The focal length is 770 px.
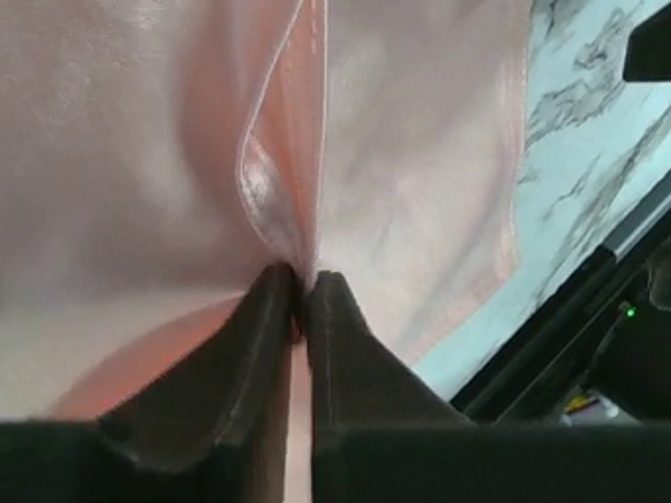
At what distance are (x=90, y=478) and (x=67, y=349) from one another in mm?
128

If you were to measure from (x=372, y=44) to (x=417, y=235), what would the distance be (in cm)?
7.5

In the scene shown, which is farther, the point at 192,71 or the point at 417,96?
the point at 417,96

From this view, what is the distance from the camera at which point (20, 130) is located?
0.405ft

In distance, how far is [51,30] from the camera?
118mm

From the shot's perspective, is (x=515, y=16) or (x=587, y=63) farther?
(x=587, y=63)

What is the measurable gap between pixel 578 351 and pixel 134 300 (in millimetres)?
269

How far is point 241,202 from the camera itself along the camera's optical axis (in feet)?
0.540

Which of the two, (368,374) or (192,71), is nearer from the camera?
(368,374)

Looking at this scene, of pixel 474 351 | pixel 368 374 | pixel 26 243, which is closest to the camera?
pixel 368 374

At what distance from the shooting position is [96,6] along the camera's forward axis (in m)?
0.120

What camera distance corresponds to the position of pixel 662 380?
0.360 m

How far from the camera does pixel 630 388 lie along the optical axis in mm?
370

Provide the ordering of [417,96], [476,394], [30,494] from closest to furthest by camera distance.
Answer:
[30,494] → [417,96] → [476,394]

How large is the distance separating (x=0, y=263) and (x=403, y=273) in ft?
0.422

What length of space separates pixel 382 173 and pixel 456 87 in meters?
0.031

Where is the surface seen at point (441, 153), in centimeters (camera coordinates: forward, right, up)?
(21.3, 3.0, 2.8)

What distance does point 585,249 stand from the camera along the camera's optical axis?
0.338 metres

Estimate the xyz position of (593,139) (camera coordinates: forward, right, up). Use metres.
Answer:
(0.280, 0.096, 0.041)

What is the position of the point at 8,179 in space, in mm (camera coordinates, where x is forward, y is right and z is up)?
(127, -54, 12)

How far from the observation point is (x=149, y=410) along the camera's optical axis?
0.268ft

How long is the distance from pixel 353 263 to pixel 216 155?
2.73 inches

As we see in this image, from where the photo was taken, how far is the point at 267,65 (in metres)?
0.146
